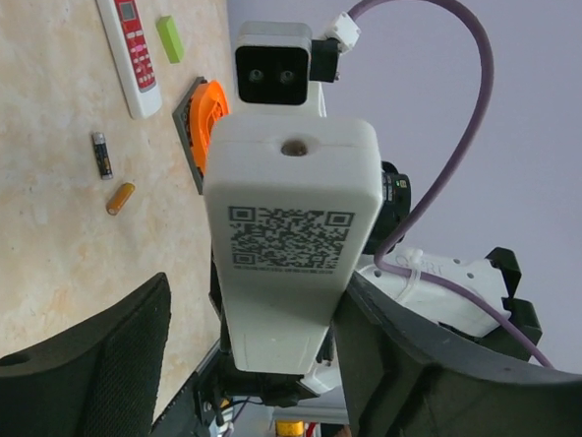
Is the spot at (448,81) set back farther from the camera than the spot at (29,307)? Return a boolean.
true
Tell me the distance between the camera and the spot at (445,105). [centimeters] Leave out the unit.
82.7
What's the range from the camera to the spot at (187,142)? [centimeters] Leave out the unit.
56.0
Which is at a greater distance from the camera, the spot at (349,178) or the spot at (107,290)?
spot at (107,290)
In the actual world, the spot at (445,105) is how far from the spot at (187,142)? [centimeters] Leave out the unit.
51.7
